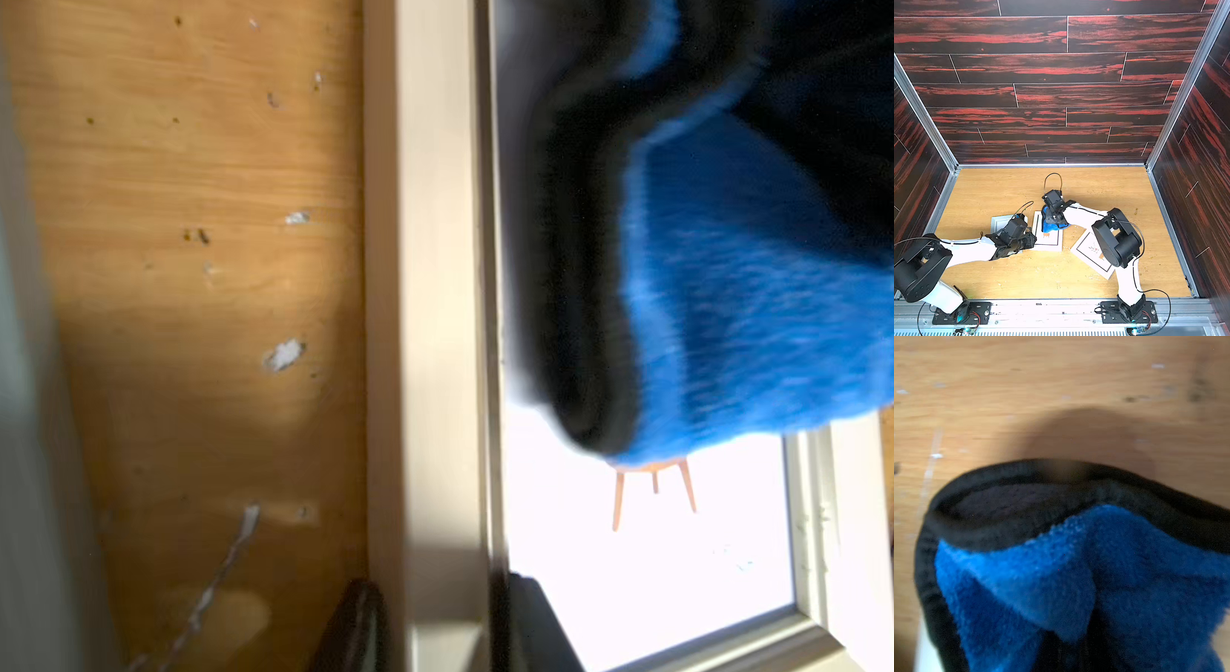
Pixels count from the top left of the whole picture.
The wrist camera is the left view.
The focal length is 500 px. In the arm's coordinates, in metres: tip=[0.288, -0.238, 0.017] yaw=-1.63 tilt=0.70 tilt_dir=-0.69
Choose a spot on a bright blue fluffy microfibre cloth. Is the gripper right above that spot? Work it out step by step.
Bright blue fluffy microfibre cloth: pixel (784, 299)
Going straight down, the gripper lands at: (424, 597)
Gap right in the picture ≈ 0.056 m
Gap up in the picture ≈ 0.052 m
Picture right, in the arm's axes = (cos(yaw), sin(yaw)) = (cos(-1.63), sin(-1.63)) = (-0.059, -0.998)
Picture up, in the arm's axes = (-sin(yaw), cos(yaw)) = (0.998, -0.059)
Move = gap right · picture right + gap up · picture up = 0.056 · (-0.059, -0.998) + 0.052 · (0.998, -0.059) = (0.049, -0.059) m
Goal = tip + move = (0.288, -0.238) + (0.049, -0.059) = (0.337, -0.297) m
Length of the move = √(0.049² + (-0.059)²) = 0.077 m
Lined up (within 0.02 m)? 0.077 ≥ 0.02, so no
